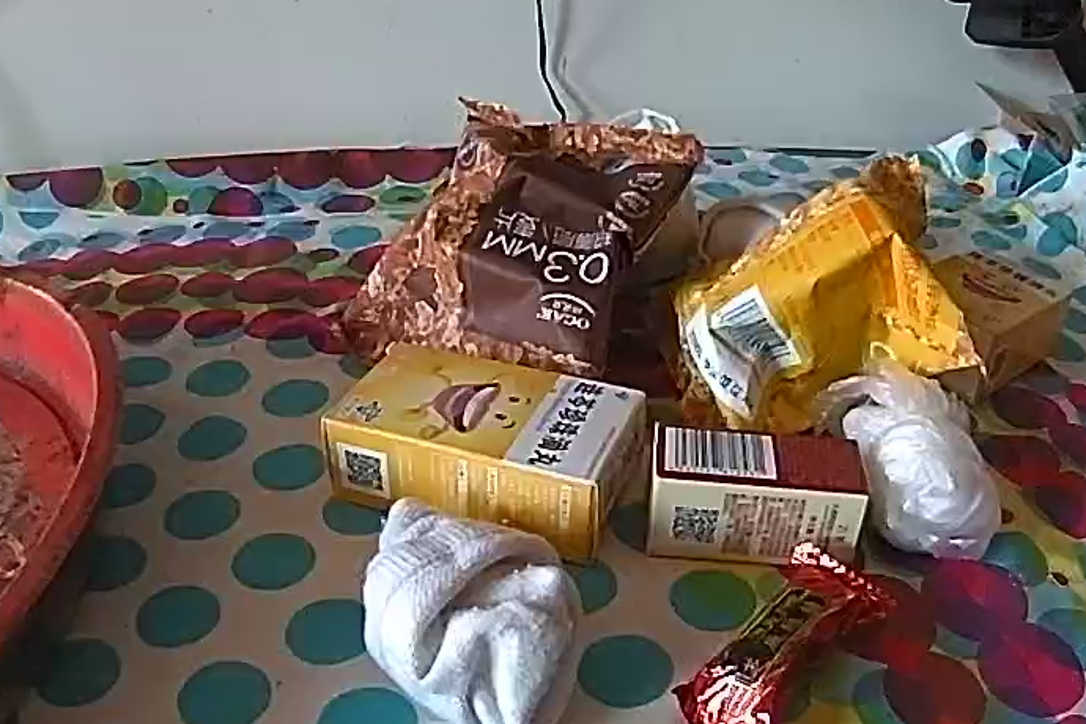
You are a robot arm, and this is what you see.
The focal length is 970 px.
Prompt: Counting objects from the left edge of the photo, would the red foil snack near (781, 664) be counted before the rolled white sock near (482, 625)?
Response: No

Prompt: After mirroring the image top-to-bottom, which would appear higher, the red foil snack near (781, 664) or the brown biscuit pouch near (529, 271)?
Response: The red foil snack

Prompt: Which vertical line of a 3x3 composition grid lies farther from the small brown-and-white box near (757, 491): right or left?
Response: Left

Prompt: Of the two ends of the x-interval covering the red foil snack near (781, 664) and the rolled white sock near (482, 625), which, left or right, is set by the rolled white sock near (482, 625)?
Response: Left

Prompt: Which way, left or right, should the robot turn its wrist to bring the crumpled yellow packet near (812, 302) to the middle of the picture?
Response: Right

